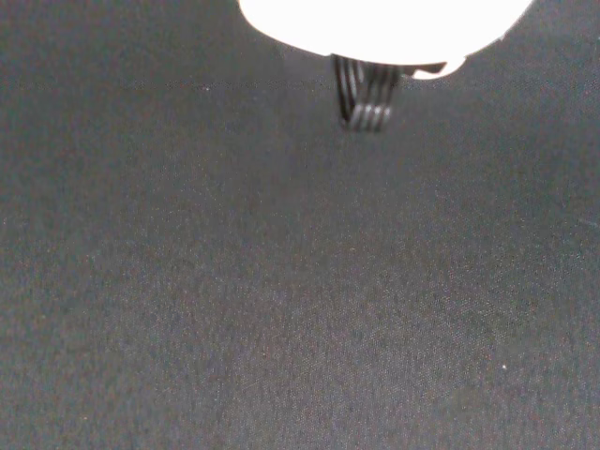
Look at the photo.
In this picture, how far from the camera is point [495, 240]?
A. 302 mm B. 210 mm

B

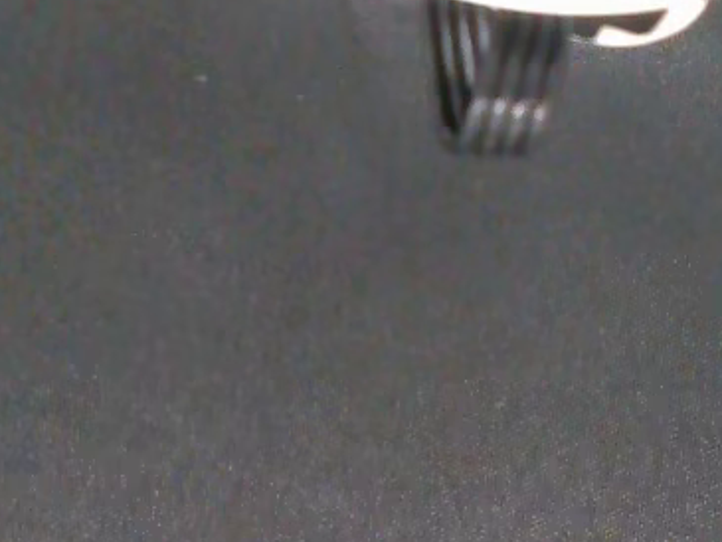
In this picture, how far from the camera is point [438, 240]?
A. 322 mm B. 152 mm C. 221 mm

C

